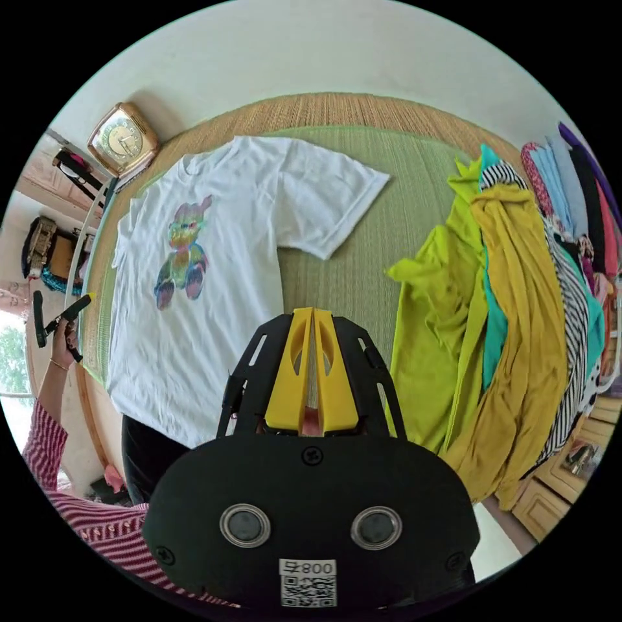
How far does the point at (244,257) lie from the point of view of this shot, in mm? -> around 312 millimeters
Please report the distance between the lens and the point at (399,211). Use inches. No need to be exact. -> around 11 inches
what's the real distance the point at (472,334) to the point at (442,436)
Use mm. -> around 178 millimeters
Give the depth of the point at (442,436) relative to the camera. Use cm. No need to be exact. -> around 22 centimeters
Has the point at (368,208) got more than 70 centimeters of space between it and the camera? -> no
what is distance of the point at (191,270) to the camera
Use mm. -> around 326 millimeters
